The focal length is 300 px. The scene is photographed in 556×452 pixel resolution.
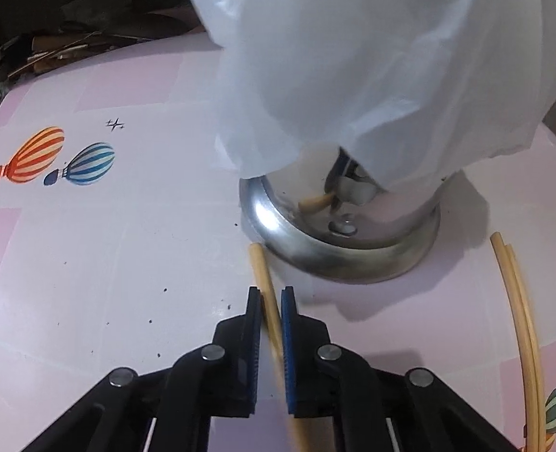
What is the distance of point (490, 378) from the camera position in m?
0.107

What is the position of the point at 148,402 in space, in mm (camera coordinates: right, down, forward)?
(-35, 48, 64)

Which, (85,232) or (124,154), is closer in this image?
(85,232)

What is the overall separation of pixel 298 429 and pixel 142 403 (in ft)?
0.224

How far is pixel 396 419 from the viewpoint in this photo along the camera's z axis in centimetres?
6.4

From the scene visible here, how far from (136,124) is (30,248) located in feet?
0.392

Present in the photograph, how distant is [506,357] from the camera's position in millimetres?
112

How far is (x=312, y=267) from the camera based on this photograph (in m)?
0.137

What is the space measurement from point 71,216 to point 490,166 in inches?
11.90

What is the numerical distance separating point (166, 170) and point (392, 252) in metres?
0.138

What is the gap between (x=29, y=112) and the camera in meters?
0.207

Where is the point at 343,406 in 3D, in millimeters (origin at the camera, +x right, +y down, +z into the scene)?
(15, 42, 59)

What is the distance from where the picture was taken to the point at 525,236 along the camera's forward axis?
153 mm

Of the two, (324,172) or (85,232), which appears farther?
(85,232)

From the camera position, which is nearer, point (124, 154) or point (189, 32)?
point (124, 154)

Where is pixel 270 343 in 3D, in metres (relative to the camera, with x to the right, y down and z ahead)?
(-0.003, 0.051, 0.121)

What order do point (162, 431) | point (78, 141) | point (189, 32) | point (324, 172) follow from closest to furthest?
point (162, 431) → point (324, 172) → point (78, 141) → point (189, 32)

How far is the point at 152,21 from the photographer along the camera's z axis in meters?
0.376

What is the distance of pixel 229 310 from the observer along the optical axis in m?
0.129

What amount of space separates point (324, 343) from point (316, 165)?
60mm

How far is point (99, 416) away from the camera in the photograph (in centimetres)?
5.3

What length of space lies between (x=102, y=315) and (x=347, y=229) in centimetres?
12.3

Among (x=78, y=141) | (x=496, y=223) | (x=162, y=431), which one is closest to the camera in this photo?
(x=162, y=431)
